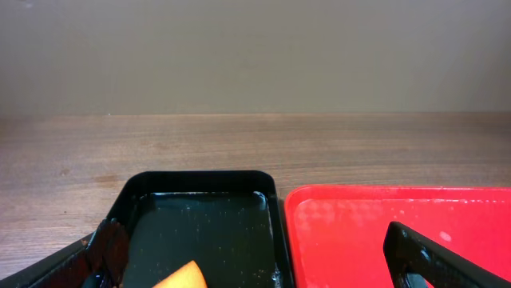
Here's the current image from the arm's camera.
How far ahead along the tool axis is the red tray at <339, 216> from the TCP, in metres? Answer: 0.189 metres.
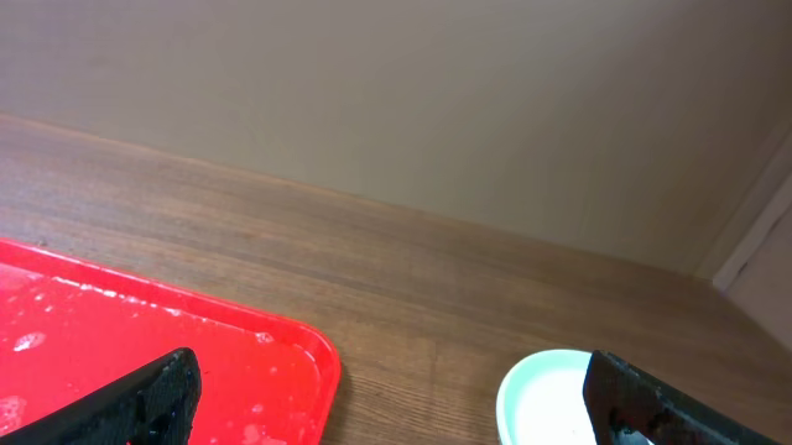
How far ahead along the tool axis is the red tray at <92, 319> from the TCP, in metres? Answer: 0.174 metres.
